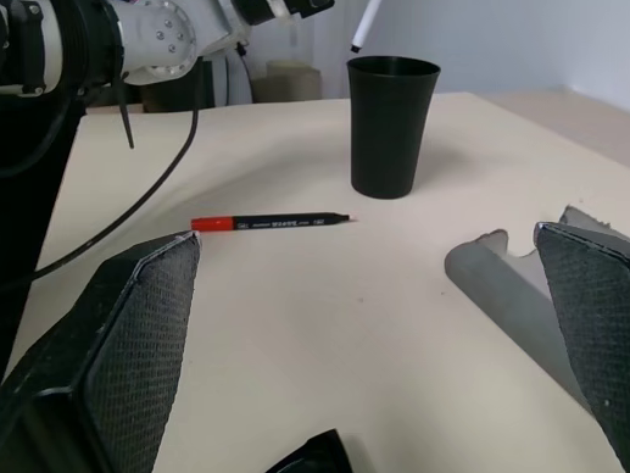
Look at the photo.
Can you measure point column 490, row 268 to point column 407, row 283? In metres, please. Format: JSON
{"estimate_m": 0.058}
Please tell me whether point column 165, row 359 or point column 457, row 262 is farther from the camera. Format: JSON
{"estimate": "point column 457, row 262"}
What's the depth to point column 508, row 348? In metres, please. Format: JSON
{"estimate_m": 0.282}
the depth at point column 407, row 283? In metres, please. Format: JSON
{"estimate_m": 0.334}
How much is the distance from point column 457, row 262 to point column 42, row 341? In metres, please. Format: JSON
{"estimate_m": 0.288}
